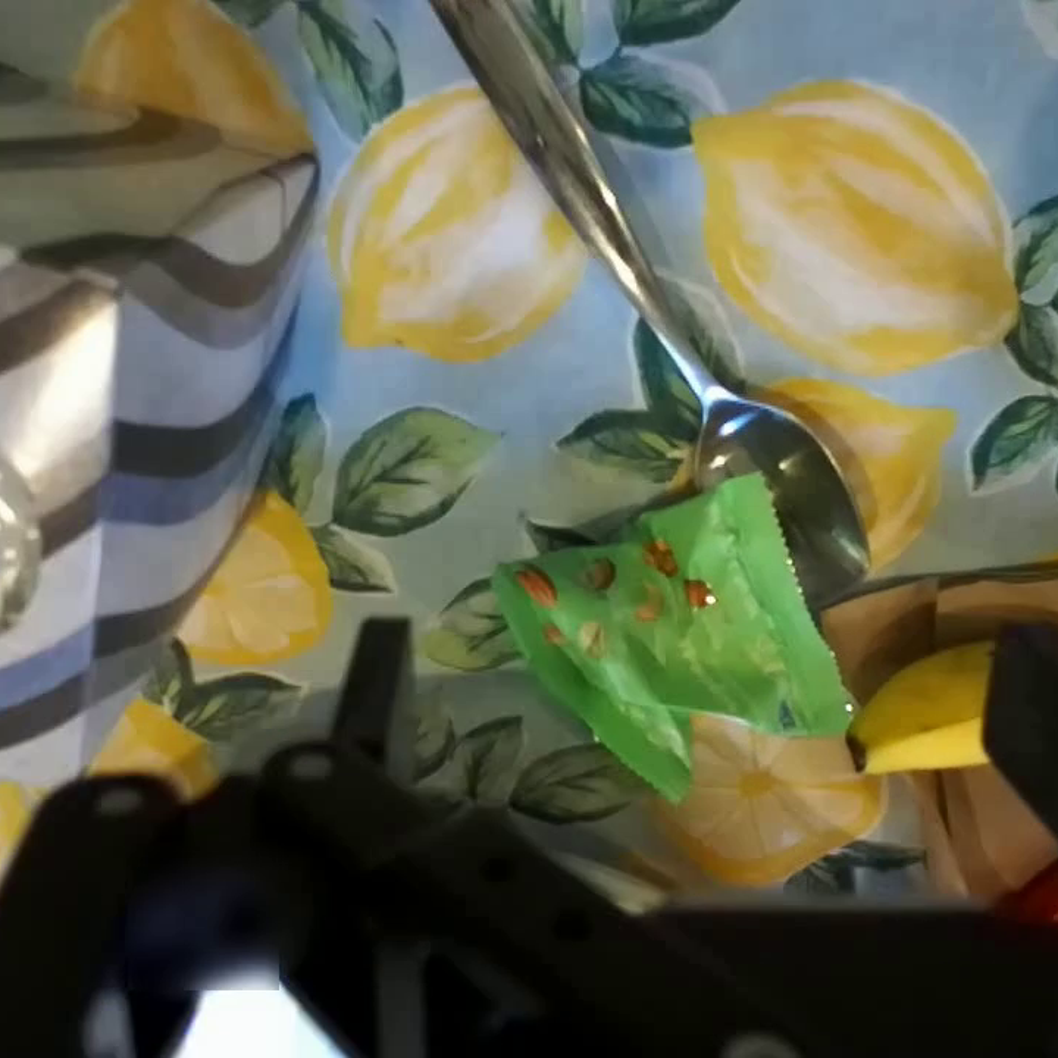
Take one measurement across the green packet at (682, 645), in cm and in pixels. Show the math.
Physical span ≈ 7.5 cm
Opposite edges: (555, 696), (803, 598)
Span in pixels = √((803 − 555)² + (696 − 598)²) = 267 px
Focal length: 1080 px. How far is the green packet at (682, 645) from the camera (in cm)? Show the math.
Distance from the camera = focal length × physical span / span in pixels = 1080 × 7.5 / 267 = 30.3 cm
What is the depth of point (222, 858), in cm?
11.1
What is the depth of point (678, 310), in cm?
29.2
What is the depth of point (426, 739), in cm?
37.2
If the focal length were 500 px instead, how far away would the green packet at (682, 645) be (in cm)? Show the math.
Distance from the camera = focal length × physical span / span in pixels = 500 × 7.5 / 267 = 14.0 cm
